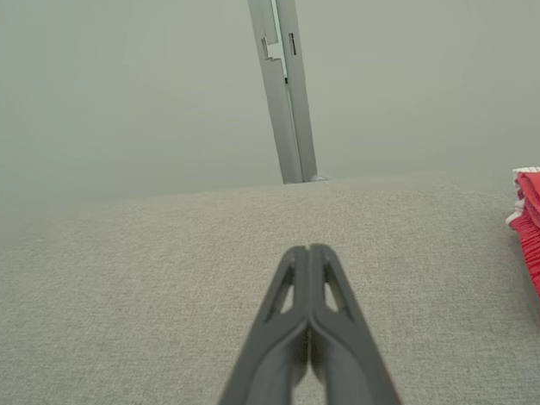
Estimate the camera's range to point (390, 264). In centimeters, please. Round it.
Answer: 32 cm.
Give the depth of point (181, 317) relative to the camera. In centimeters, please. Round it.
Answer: 31 cm.
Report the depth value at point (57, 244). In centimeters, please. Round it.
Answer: 46 cm.
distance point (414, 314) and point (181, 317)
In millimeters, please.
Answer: 162 mm.
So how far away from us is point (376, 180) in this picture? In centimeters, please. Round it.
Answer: 47 cm.
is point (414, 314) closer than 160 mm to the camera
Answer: No.
